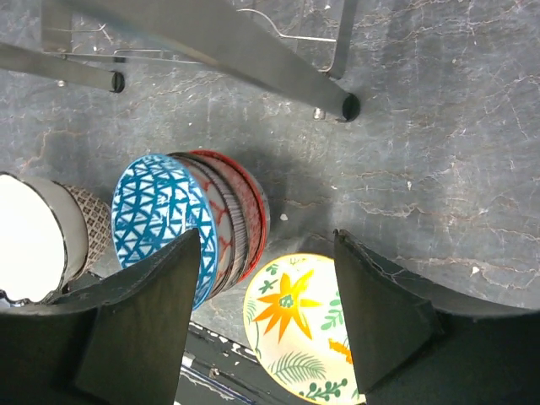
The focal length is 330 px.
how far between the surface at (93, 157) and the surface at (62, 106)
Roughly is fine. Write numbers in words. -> Eight centimetres.
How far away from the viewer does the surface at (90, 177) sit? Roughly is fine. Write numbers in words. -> Forty-one centimetres.
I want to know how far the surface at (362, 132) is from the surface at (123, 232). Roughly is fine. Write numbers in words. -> Twenty-one centimetres.
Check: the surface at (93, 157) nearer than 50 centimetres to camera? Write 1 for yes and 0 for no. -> 1
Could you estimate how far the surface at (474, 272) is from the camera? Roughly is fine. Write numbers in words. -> Twenty-four centimetres.
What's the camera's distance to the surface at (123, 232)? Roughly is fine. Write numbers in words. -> Twenty-seven centimetres.
